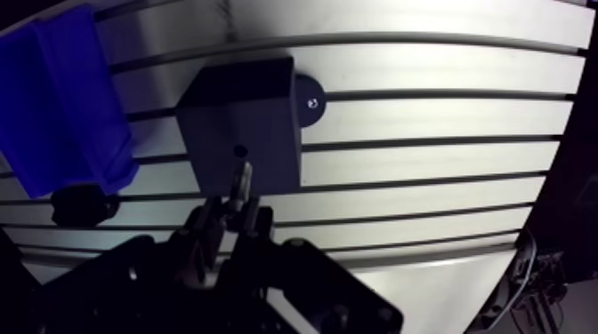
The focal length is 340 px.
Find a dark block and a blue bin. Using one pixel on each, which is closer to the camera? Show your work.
Dark block: pixel (235, 110), depth ≈ 20.4 cm
Blue bin: pixel (59, 50), depth ≈ 18.3 cm
Compare the depths: 18.3 < 20.4
Closer to the camera: blue bin
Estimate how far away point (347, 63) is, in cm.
25.3
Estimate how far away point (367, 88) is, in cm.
26.6
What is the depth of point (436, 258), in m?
0.405
